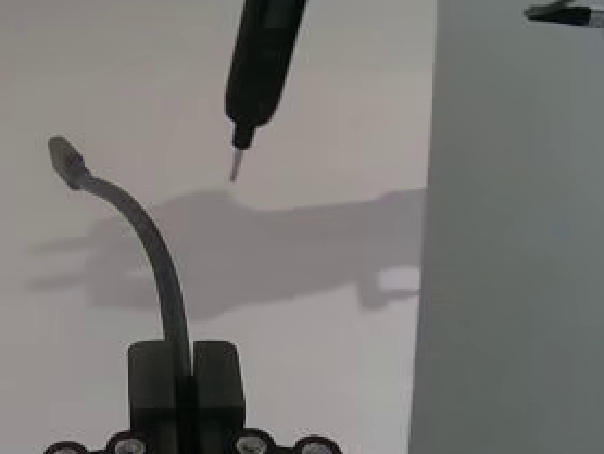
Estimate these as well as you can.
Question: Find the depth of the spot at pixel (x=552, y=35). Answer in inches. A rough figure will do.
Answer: 36 in

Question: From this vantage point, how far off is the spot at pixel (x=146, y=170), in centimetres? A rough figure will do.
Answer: 56 cm

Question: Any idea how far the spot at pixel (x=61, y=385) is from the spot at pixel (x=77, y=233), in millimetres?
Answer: 132 mm

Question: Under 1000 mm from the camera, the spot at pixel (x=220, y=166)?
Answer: yes

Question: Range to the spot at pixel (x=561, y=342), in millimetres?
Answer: 1105 mm

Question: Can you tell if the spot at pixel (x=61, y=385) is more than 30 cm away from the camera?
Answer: yes

